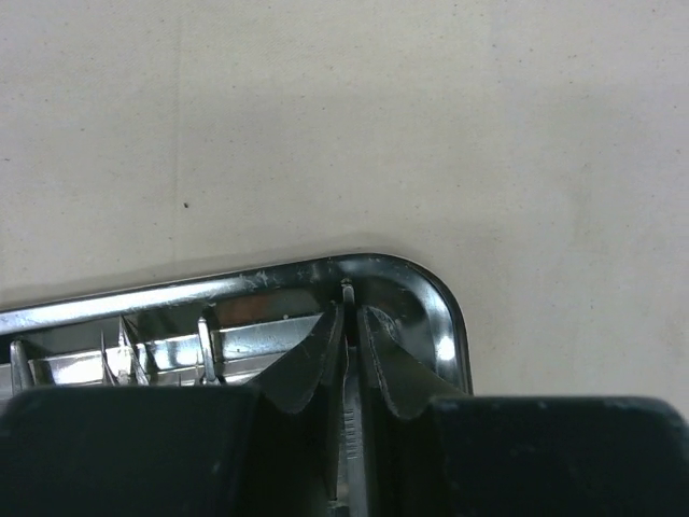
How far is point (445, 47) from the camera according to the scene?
0.133 meters

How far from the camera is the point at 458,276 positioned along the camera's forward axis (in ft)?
0.488

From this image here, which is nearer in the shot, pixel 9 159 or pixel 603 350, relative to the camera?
pixel 9 159

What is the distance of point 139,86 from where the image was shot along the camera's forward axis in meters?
0.131

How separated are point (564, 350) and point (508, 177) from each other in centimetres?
6.8

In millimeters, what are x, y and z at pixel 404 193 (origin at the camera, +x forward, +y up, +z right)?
(142, 24, 17)

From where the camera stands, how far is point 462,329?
14.2 centimetres

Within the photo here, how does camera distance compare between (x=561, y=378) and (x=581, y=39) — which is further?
(x=561, y=378)

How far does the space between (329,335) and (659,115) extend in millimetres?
132

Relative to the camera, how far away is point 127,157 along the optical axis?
13.5 cm

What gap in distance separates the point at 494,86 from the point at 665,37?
0.191 ft

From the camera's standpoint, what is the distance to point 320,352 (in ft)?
0.326

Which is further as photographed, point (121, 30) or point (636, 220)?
point (636, 220)

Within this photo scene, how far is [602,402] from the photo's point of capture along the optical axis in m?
0.033

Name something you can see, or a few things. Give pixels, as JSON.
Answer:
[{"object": "thin steel instrument", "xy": [345, 420]}]

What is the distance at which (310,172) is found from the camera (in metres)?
0.139

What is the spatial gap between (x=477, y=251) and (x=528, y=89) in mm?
55

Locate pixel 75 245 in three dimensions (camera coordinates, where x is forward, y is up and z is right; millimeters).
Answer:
(140, 7, -92)
